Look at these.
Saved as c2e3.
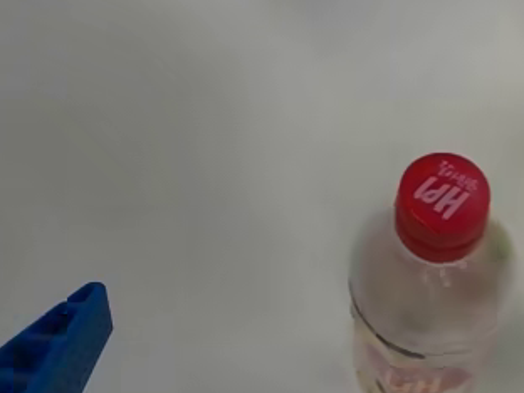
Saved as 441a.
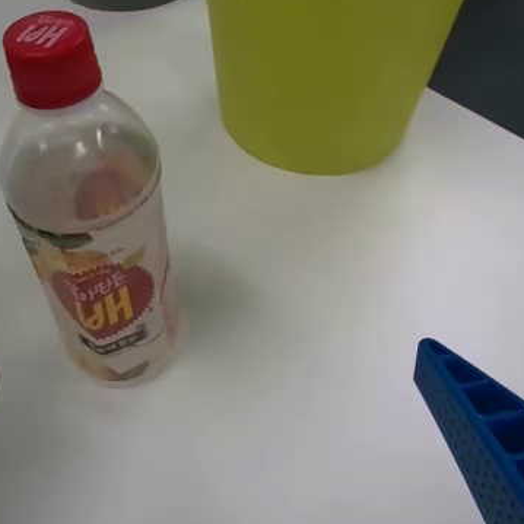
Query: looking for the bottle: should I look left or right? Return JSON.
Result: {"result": "left"}
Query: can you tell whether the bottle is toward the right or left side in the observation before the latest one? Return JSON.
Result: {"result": "right"}
